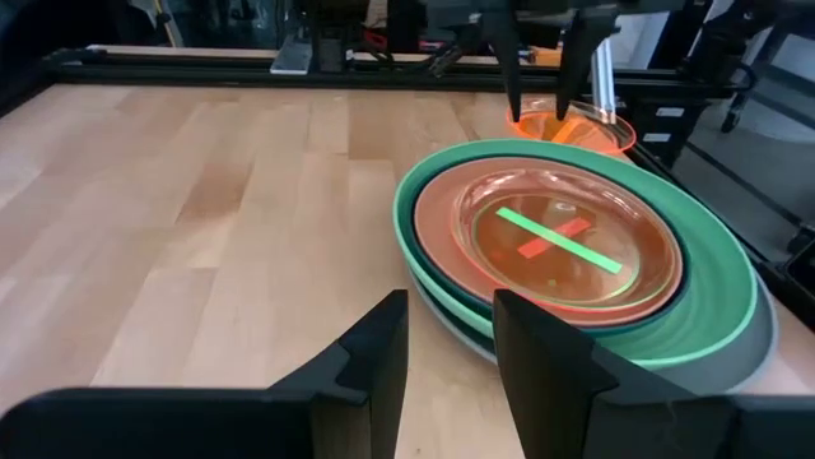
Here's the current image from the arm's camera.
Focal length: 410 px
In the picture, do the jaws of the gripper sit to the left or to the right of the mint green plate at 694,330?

Left

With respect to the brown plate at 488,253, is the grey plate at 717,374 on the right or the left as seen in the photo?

Right

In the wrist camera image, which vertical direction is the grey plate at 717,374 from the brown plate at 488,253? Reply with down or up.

Down

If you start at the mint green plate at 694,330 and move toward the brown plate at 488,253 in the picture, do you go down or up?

Up

